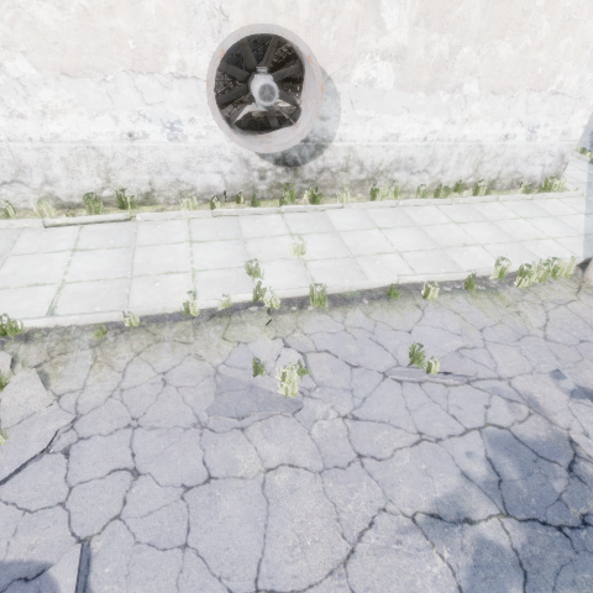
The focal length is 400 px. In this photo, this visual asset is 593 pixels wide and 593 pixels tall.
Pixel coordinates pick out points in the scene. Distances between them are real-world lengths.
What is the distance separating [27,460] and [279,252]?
4841 mm

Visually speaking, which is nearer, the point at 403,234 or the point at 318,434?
the point at 318,434

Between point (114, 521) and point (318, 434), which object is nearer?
point (114, 521)

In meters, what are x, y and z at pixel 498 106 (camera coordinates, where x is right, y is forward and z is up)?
(5.03, 9.38, 4.70)

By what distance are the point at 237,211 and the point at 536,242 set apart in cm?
677

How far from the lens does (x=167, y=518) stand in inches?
153

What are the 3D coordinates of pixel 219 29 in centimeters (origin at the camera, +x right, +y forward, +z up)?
(-137, 726, 485)

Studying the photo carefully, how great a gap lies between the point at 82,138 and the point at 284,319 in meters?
5.43

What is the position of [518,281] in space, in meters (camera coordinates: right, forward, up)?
(4.21, 7.16, 0.29)

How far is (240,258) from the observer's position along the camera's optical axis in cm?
748

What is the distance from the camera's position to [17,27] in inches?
265

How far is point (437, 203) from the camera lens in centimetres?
986

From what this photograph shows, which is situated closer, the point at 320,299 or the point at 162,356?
the point at 162,356

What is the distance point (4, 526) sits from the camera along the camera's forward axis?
3831 millimetres

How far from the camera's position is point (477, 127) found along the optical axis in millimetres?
9598

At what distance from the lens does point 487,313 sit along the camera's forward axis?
651cm

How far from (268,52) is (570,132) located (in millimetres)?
8483

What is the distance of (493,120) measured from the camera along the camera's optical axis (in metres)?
9.57

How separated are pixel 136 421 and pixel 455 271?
236 inches

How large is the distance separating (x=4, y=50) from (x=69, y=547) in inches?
297

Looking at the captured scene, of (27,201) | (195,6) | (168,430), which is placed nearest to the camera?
(168,430)

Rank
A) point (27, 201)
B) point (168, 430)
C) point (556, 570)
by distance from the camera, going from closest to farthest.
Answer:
point (556, 570), point (168, 430), point (27, 201)

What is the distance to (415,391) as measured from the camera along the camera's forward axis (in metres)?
5.16
